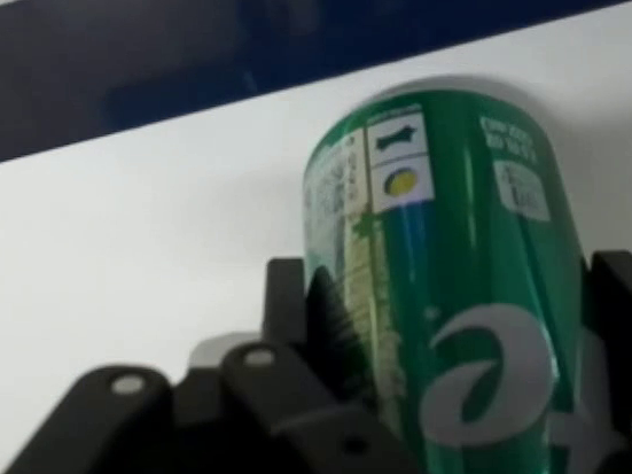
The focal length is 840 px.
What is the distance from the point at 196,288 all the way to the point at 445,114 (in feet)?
0.30

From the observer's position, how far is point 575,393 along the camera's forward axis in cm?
13.7

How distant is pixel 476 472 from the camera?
128mm

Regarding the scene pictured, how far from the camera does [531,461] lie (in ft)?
0.42

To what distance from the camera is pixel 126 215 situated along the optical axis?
0.21m

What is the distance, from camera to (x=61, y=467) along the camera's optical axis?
0.327 ft

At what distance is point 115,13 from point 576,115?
0.409 ft

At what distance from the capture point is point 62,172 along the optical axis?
0.651ft

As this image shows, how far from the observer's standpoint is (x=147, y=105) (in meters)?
0.20

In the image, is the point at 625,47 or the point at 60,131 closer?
the point at 625,47

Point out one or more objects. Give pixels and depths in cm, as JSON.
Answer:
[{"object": "can", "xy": [449, 196], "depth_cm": 15.0}, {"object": "pale cabinet floor", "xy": [14, 358], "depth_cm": 24.8}]

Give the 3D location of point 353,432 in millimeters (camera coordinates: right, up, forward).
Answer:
(4, -22, 98)

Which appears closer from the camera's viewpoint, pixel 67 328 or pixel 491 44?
pixel 491 44

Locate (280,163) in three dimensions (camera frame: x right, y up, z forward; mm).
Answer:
(-8, 17, 194)

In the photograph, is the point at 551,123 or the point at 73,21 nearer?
the point at 551,123

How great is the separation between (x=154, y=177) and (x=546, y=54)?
0.305 feet

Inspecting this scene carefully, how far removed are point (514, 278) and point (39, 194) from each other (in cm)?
11.9

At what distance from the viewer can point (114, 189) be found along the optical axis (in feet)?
0.66
